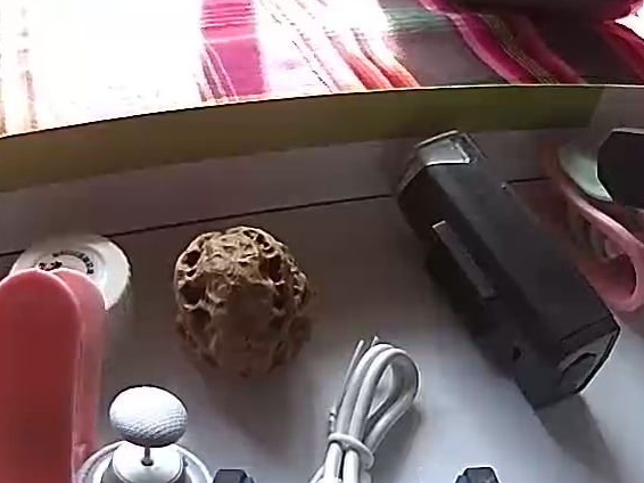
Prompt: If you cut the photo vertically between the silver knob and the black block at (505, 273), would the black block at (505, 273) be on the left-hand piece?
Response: No

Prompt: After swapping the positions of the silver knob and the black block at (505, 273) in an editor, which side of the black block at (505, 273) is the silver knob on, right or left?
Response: Right

